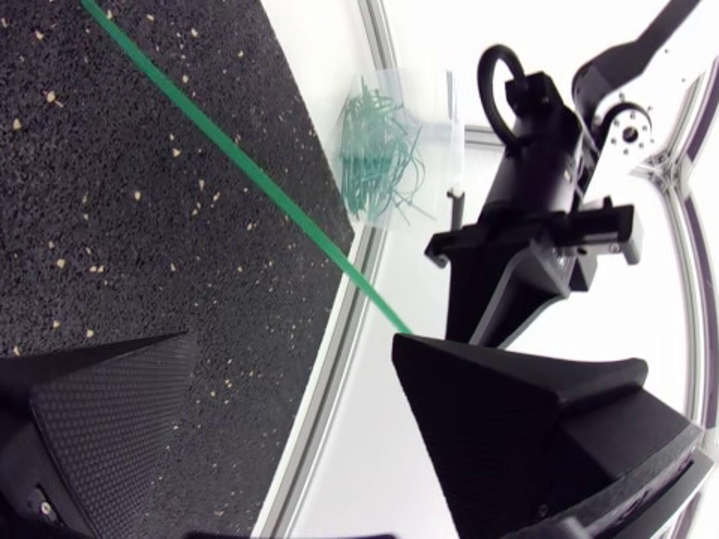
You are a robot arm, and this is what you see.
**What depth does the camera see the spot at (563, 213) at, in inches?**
5.9

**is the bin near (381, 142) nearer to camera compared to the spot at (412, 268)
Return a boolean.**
True

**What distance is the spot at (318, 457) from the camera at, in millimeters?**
491

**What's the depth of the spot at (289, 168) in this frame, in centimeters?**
31.8

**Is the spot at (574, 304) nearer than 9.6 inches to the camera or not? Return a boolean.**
False

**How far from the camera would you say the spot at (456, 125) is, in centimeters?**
36.9

